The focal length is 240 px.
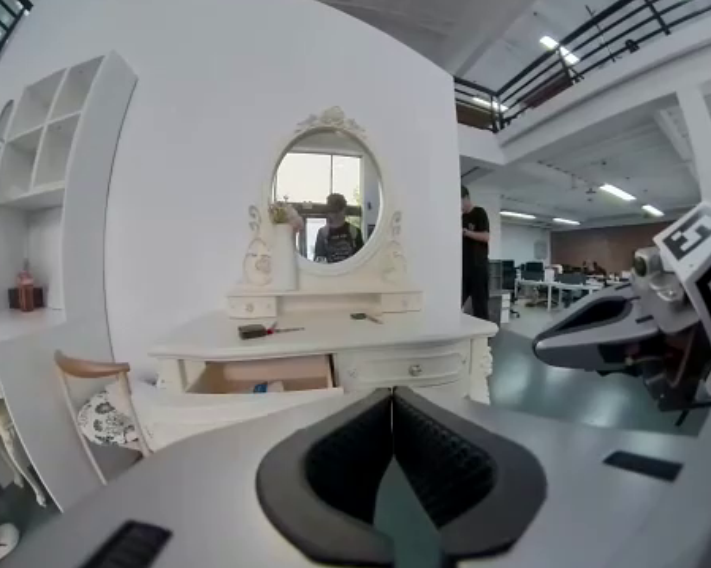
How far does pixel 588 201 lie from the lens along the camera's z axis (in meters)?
3.701

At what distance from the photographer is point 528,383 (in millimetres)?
1948

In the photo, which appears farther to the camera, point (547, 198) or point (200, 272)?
point (547, 198)

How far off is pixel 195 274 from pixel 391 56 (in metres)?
1.396

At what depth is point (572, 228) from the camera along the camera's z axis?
441.4 centimetres

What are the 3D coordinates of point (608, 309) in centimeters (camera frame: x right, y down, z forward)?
(22.5, 2.5, 14.4)

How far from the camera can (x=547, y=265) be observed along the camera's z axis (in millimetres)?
4760

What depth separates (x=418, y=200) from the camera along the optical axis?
3.341 feet

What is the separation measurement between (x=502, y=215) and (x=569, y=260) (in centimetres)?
228.2

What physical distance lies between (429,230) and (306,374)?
31.52 inches

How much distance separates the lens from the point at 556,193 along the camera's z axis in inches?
146.69

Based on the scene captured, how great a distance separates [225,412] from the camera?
14.31 inches

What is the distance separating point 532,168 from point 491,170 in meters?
0.745

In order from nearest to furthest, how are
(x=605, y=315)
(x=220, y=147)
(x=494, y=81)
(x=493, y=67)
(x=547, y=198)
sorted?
(x=605, y=315) → (x=220, y=147) → (x=493, y=67) → (x=494, y=81) → (x=547, y=198)

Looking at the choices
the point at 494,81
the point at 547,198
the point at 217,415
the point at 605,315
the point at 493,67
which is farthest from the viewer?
the point at 547,198

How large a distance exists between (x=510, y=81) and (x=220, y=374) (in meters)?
4.601

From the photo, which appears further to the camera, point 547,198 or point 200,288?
point 547,198

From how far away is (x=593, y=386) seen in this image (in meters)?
1.621

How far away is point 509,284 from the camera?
475.4cm

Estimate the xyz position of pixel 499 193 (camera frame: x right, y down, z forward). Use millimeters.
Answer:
(3024, -1943, 4311)

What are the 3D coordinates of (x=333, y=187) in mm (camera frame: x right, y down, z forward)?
(-101, -410, 978)

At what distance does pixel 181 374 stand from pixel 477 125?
4219mm

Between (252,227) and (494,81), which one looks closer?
(252,227)
